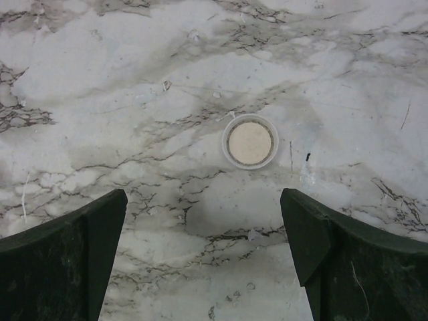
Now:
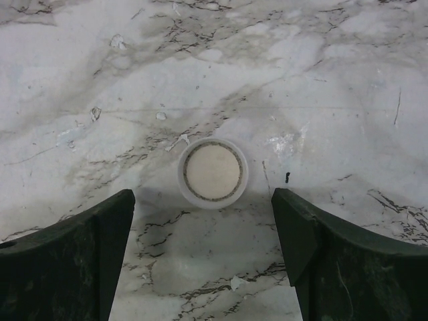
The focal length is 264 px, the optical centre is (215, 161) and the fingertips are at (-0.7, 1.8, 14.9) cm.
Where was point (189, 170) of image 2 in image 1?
[231, 138]
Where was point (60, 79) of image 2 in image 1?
[145, 56]
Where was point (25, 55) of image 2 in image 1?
[122, 35]
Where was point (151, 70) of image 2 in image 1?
[215, 59]
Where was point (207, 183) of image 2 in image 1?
[243, 150]
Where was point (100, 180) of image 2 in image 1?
[160, 136]
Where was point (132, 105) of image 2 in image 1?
[196, 83]
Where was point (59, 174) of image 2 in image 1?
[130, 127]
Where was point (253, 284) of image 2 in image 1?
[266, 238]
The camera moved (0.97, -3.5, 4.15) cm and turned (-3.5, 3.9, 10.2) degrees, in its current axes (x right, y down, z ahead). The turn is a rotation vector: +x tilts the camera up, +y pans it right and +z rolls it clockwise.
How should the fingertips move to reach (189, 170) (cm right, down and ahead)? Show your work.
Same point in image 1: (231, 138)
Lens distortion: small
With the camera's turn undone = (231, 138) rotated by (3.5, -3.9, -10.2) degrees = (207, 121)
Shift in y = 121 - 170 = -49 px
Pixels from centre = 121 - 161 = -40 px
Depth = (focal length * move down - pixels from centre * move ahead) / shift = (264 * (-3.5) - (-40) * 4.15) / (-49) = (-924 - (-166)) / (-49) = -758 / (-49) = 15.5 cm
Right of the camera = (x - centre x) * depth / focal length = (189 - 215) * 15.5 / 264 = -1.5 cm
Down from the camera = (y - centre y) * depth / focal length = (170 - 161) * 15.5 / 264 = 0.5 cm
From the fingertips = (right, down, depth) - fingertips = (-1.5, 0.5, 15.5) - (-0.7, 1.8, 14.9) = (-0.8, -1.3, 0.6) cm
Between the fingers? maybe
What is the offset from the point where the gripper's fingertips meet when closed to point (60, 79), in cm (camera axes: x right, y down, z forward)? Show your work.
Same point in image 1: (145, 56)
Lens distortion: small
With the camera's turn undone = (145, 56) rotated by (3.5, -3.9, -10.2) degrees = (103, 51)
Shift in x = 103 - 60 = 43 px
Pixels from centre = 103 - 215 = -112 px
Depth = (focal length * move right - pixels from centre * move ahead) / shift = (264 * 0.97 - (-112) * 4.15) / 43 = (256.08 - (-464.8)) / 43 = 720.88 / 43 = 16.8 cm
Right of the camera ≈ -10.0 cm
Down from the camera ≈ -5.3 cm
From the fingertips = (right, down, depth) - fingertips = (-10.0, -5.3, 16.8) - (-0.7, 1.8, 14.9) = (-9.3, -7.1, 1.9) cm
Between the fingers? no
